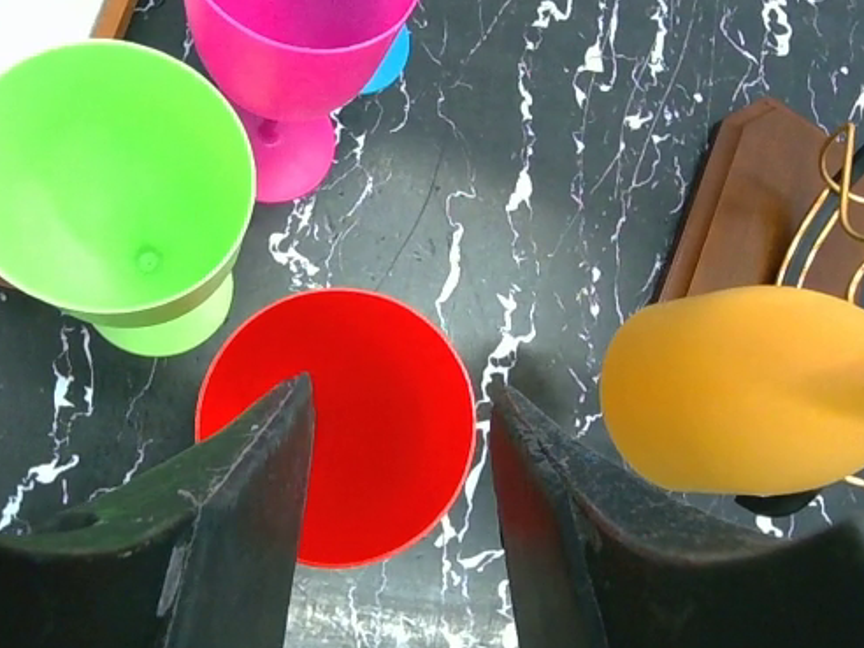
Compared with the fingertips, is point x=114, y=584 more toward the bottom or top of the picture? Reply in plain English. Point x=114, y=584 is nearer the bottom of the picture than the fingertips.
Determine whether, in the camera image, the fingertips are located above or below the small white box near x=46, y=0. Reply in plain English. In the camera image, the fingertips are below the small white box near x=46, y=0.
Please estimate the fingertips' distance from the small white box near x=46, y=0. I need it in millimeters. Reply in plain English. approx 315 millimeters
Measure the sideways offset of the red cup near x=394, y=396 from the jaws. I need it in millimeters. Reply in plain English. Roughly 3 millimeters to the left.
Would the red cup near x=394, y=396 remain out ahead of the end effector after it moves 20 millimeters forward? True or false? True
